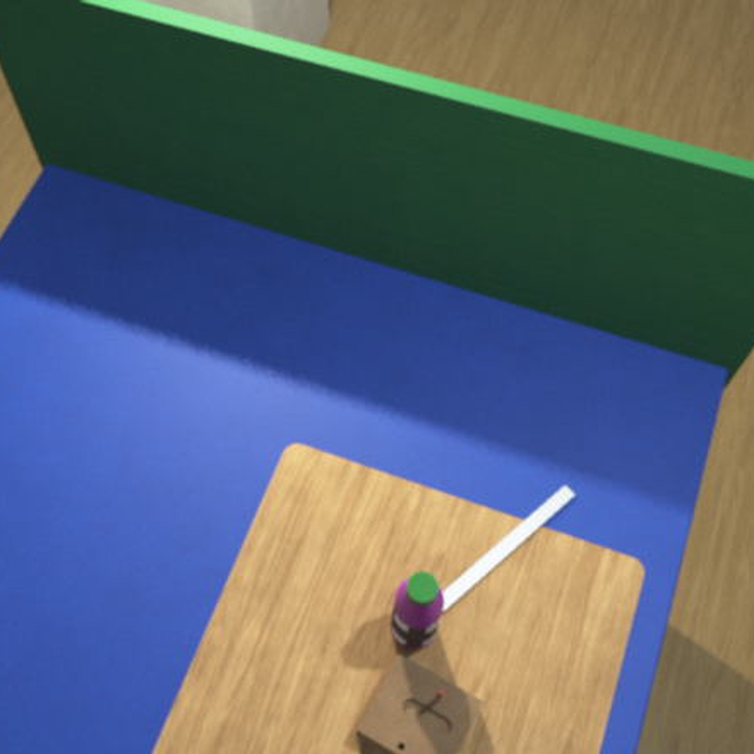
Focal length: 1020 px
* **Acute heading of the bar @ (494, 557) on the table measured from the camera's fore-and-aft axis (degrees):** 45
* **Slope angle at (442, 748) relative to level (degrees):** 0
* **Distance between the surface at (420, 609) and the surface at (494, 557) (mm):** 184
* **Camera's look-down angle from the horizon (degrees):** 62
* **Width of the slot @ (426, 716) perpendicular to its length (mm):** 18
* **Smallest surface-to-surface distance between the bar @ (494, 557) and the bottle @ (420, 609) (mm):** 10
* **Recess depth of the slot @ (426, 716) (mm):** 6
